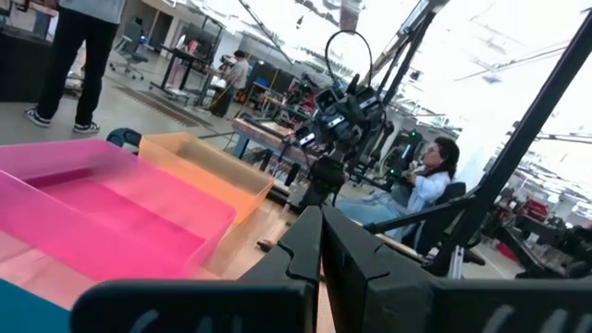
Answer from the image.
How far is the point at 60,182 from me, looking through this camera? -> 16.9 in.
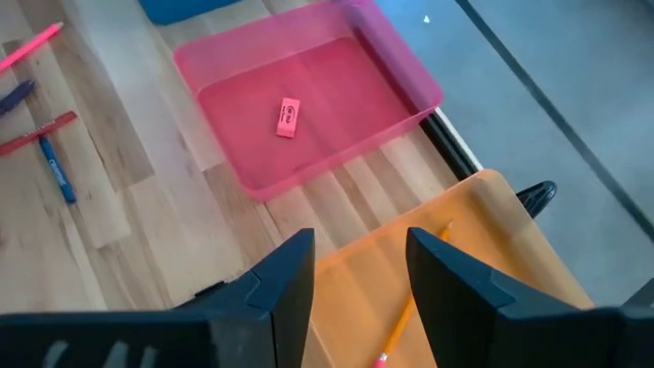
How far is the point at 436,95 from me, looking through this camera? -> 15.7 in.
